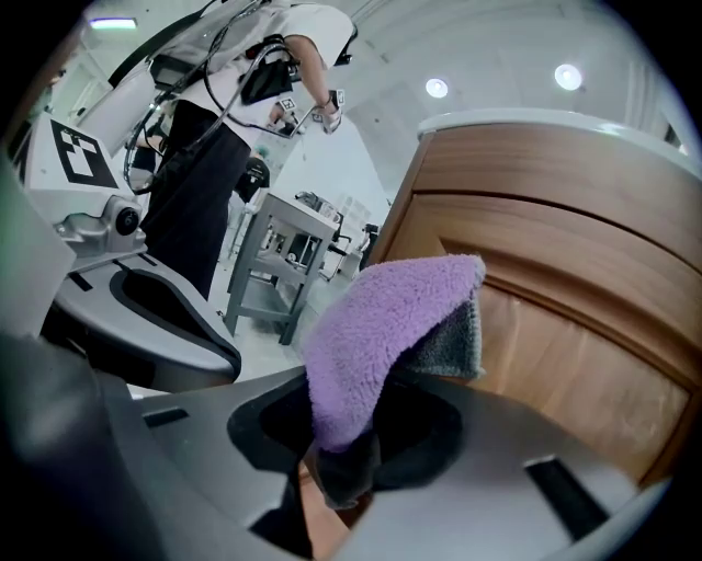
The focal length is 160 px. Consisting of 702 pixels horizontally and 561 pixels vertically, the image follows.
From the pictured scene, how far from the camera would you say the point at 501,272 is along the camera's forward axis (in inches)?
2.63

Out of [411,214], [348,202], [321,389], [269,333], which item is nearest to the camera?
[321,389]

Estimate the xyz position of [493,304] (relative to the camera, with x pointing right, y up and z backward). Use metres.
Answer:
(0.074, -0.011, -0.069)

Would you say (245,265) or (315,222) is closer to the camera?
(245,265)

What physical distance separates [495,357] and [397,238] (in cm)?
9.7

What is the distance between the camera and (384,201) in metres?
4.543

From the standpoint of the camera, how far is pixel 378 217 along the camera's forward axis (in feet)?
15.027

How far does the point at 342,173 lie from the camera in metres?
3.301

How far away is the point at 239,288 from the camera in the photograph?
0.695m

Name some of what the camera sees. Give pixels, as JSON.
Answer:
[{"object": "grey underside", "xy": [452, 342]}]

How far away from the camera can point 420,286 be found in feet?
0.198

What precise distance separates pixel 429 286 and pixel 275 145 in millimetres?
5114

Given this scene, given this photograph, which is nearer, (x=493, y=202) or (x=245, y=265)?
(x=493, y=202)

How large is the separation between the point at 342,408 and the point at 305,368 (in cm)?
3.0

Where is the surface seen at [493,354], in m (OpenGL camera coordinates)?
(0.071, -0.036, -0.063)

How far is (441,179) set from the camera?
0.321 feet

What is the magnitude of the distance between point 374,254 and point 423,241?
0.039 meters

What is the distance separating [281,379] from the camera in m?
0.072
